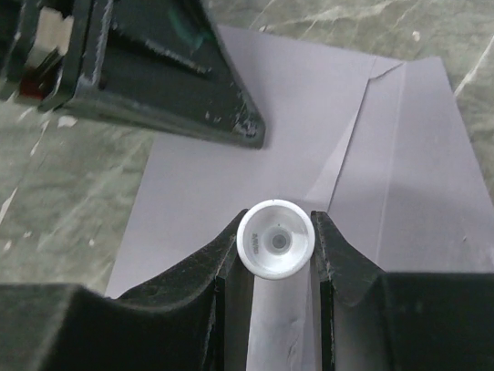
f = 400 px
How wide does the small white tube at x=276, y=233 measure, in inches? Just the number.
1
